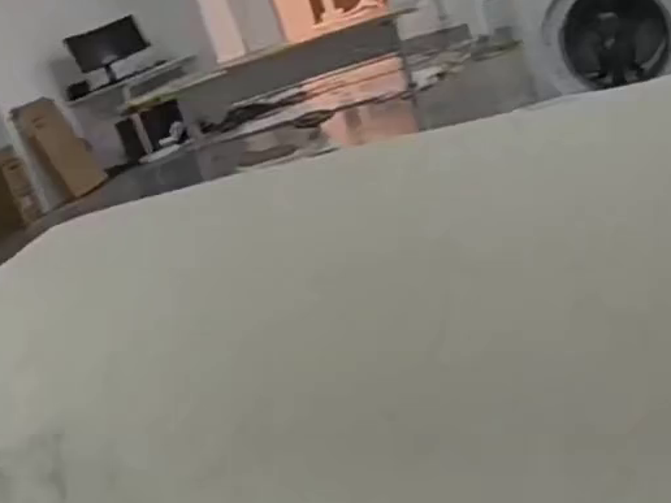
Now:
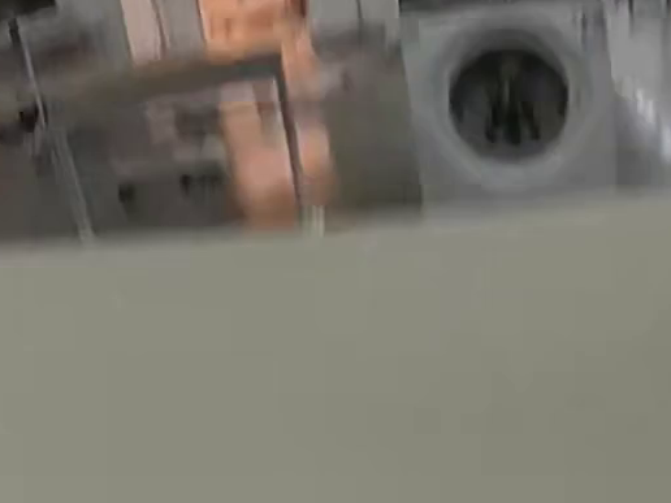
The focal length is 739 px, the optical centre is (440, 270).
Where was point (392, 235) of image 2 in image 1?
[558, 107]
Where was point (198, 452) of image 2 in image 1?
[445, 241]
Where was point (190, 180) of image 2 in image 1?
hidden
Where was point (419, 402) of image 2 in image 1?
[629, 179]
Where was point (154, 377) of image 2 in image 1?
[380, 214]
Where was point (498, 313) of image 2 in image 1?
out of view
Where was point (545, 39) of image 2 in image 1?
out of view
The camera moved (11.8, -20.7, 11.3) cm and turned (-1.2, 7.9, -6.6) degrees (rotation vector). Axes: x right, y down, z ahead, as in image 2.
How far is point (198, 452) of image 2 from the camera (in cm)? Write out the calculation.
Same point in image 1: (445, 241)
Lens distortion: too large to triangulate
Depth by eye: about 60.6 cm
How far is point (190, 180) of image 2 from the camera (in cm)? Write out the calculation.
Same point in image 1: hidden, so can't triangulate
Depth by eye: about 341.1 cm
